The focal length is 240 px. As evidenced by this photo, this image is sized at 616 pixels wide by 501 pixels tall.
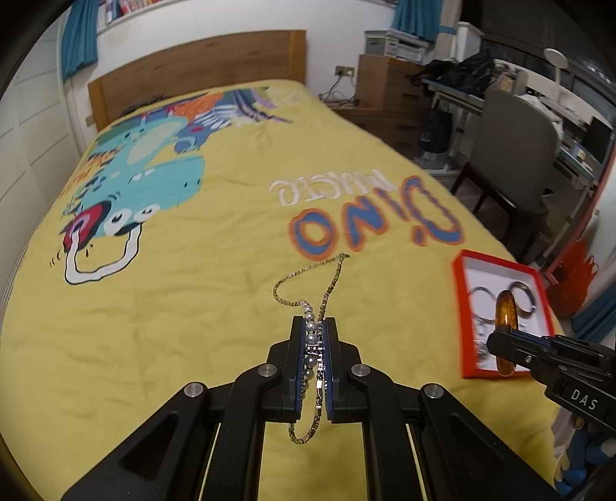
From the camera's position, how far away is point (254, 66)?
1.143 m

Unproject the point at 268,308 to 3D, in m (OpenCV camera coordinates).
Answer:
(-0.058, 0.059, 0.296)

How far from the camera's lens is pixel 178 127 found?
816mm

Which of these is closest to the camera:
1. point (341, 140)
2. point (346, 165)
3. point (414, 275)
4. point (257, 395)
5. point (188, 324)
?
point (257, 395)

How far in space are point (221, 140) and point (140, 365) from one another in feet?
2.353

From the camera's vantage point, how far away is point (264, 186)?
48.5 cm

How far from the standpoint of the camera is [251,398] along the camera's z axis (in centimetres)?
6.4

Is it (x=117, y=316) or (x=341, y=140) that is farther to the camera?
(x=341, y=140)

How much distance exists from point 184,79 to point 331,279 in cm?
164.3

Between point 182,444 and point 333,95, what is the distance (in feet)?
6.523

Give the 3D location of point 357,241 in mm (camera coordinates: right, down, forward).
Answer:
(72, -35, 385)

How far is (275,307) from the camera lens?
297mm

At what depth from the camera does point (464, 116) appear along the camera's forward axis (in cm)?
127.2

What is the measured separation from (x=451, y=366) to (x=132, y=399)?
416 millimetres

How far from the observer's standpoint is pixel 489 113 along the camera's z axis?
0.641 meters

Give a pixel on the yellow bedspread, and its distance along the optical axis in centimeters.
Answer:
(192, 308), 28.8 centimeters

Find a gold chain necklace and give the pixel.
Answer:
(335, 278)

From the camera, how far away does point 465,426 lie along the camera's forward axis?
4.8 cm
